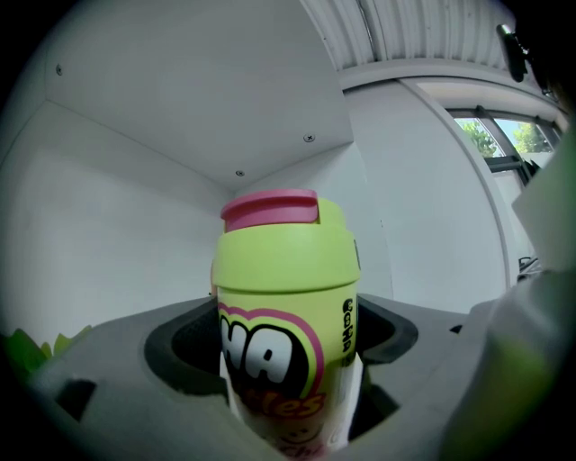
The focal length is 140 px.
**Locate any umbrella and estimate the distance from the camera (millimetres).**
can't see any umbrella

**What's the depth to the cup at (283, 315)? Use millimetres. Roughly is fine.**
46 millimeters

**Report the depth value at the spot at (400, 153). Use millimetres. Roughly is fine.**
443 millimeters

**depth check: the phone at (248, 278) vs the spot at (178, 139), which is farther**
can't see any phone

